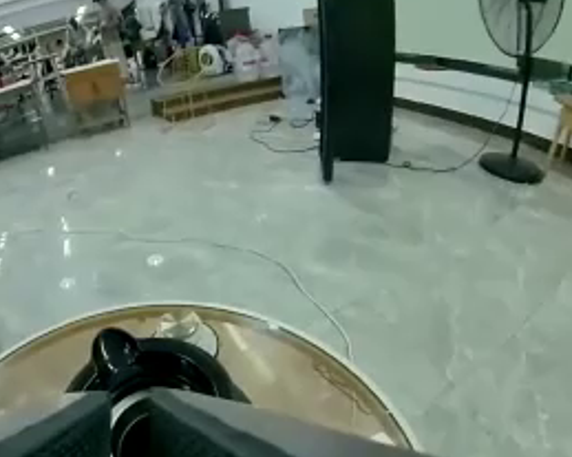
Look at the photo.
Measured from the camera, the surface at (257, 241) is 4.7ft away.
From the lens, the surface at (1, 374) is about 1.1ft away.
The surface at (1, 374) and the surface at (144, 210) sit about 4.6ft from each other.
